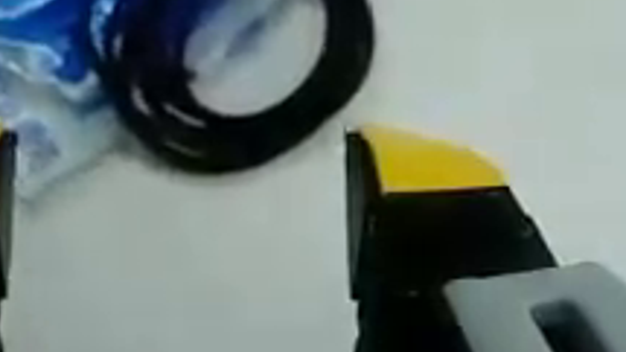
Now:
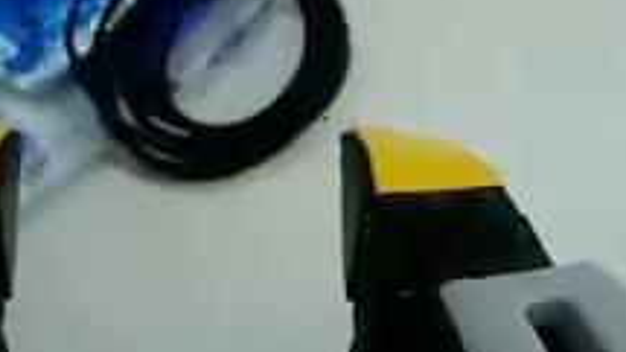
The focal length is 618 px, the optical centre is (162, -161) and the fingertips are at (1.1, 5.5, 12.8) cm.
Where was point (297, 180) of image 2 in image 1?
[315, 173]
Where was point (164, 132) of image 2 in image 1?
[180, 122]
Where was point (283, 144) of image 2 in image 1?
[303, 136]
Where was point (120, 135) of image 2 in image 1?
[135, 124]
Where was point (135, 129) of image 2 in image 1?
[150, 118]
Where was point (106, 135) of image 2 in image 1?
[120, 124]
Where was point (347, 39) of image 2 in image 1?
[372, 29]
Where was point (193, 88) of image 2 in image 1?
[210, 77]
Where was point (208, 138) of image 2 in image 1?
[225, 129]
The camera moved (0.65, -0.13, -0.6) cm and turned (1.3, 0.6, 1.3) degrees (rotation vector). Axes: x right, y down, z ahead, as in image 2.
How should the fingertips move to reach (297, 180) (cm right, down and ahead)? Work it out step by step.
In image 1: (315, 173)
Lens distortion: too large to triangulate
Depth ≈ 19.3 cm
Right of the camera ≈ 4.8 cm
Down from the camera ≈ 12.2 cm
Offset = (right, down, depth) − fingertips = (4.8, 12.2, 19.3) − (1.1, 5.5, 12.8) = (3.7, 6.7, 6.5) cm
If I closed now, would that point be between the fingertips? no
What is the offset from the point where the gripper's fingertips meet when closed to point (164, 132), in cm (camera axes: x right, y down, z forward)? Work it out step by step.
In image 1: (180, 122)
Lens distortion: too large to triangulate
Depth ≈ 21.7 cm
Right of the camera ≈ 0.1 cm
Down from the camera ≈ 11.2 cm
Offset = (right, down, depth) − fingertips = (0.1, 11.2, 21.7) − (1.1, 5.5, 12.8) = (-1.0, 5.7, 8.9) cm
If I closed now, would that point be between the fingertips? no
